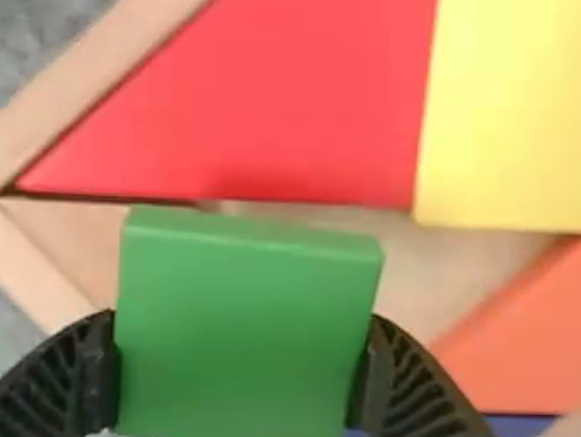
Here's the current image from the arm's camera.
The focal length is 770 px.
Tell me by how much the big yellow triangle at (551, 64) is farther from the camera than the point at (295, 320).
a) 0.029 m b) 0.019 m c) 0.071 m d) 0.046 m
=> a
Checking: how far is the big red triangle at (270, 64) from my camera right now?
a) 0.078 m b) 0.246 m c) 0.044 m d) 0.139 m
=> d
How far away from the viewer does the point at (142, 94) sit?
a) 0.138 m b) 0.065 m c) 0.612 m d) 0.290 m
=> a
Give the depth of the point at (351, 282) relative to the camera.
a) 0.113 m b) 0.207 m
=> a
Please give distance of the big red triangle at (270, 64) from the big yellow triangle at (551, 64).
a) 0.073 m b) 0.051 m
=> b
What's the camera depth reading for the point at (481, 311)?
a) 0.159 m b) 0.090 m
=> a
